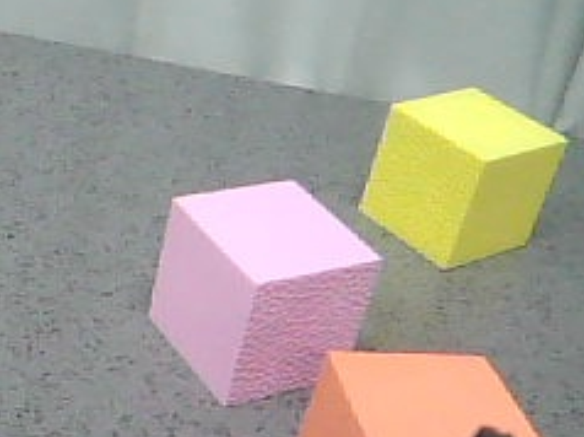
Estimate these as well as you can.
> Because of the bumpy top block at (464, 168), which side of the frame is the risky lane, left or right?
Right.
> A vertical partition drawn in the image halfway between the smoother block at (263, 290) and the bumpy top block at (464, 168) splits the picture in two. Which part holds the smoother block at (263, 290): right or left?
Left.
